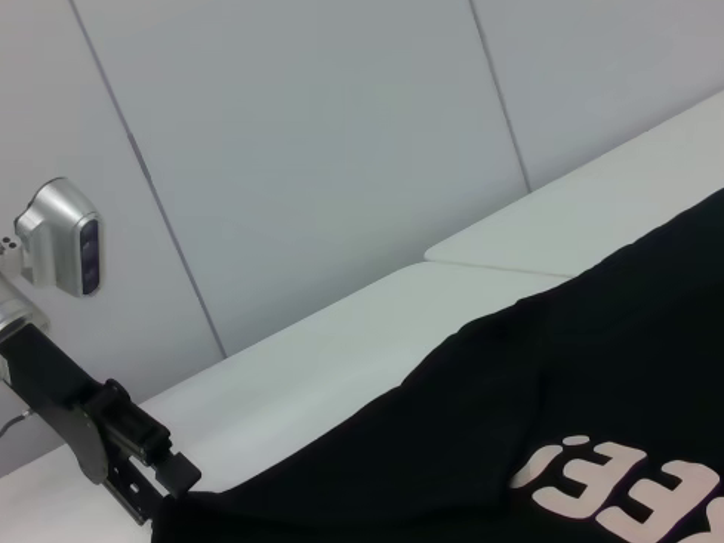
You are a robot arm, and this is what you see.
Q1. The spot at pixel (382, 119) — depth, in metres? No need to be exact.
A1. 0.94 metres

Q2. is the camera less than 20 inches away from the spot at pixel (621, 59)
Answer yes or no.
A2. no

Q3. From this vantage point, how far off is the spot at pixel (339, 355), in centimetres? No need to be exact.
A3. 74 centimetres

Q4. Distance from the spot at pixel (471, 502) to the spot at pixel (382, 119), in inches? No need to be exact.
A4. 22 inches

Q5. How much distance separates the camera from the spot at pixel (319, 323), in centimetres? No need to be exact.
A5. 84 centimetres

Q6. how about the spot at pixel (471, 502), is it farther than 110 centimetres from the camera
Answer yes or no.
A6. no

